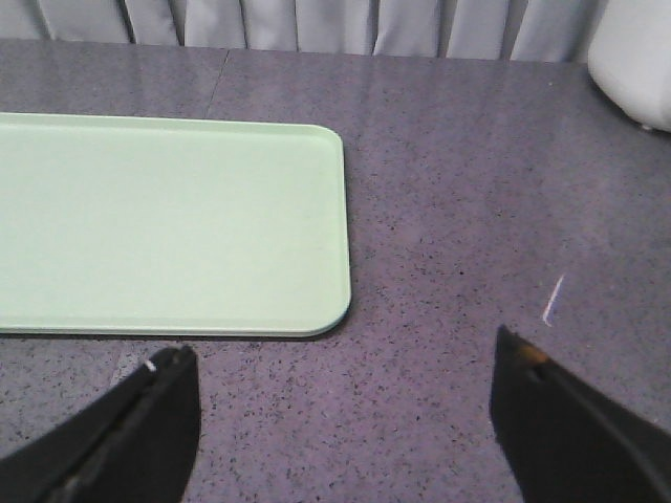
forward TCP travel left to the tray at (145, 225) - 11.5 inches
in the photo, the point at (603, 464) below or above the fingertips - below
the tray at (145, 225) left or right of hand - left
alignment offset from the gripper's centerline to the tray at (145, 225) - left: 6.1 inches and down: 2.5 inches
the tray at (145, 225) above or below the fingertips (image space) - above
